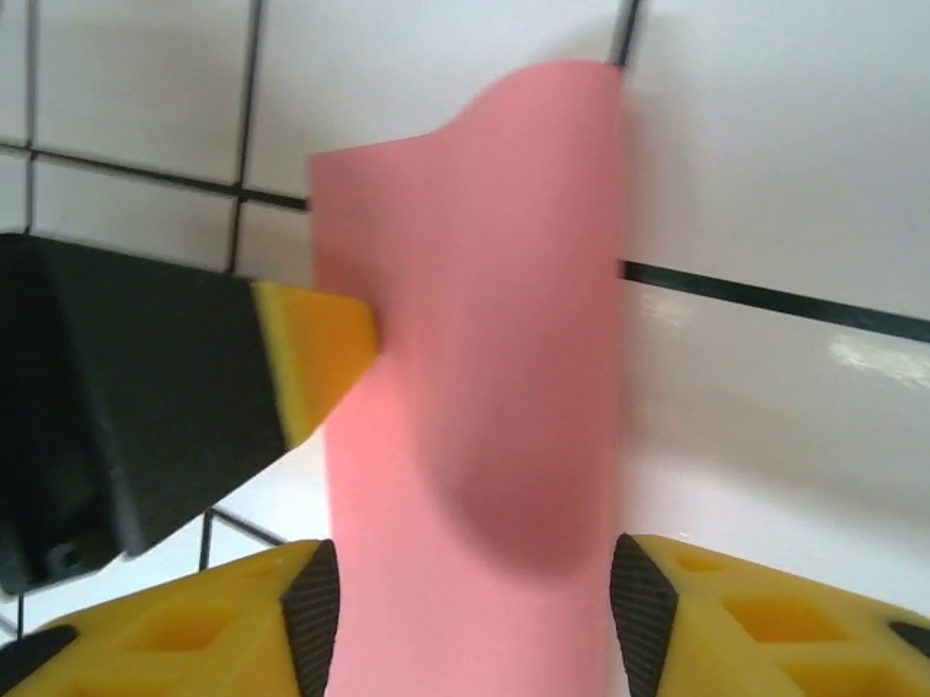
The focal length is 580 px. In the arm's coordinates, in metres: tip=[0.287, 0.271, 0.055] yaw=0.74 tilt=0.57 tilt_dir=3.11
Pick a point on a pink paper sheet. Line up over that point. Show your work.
Pink paper sheet: at (472, 228)
Where the gripper would land: (542, 501)
Error right in the image ~ -0.016 m
Error up in the image ~ 0.059 m
Image right, in the arm's axes = (cos(yaw), sin(yaw)) = (cos(0.74), sin(0.74)) = (0.738, 0.674)
Image up, in the arm's axes = (-sin(yaw), cos(yaw)) = (-0.674, 0.738)
Move = error right * image right + error up * image up = -0.016 * (0.738, 0.674) + 0.059 * (-0.674, 0.738) = (-0.052, 0.033) m
Goal = tip + move = (0.287, 0.271) + (-0.052, 0.033) = (0.235, 0.304) m
Distance to move = sqrt((-0.052)**2 + 0.033**2) = 0.062 m
Lined up to begin with (within 0.02 m)? 0.062 >= 0.02, so no
